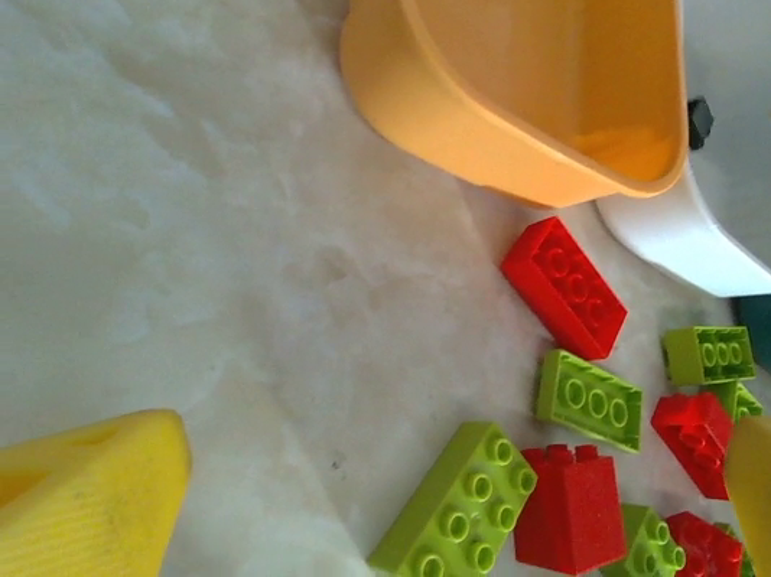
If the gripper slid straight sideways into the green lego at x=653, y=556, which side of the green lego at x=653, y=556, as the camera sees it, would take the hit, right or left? left
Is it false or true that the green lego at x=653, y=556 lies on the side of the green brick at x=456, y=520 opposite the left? true
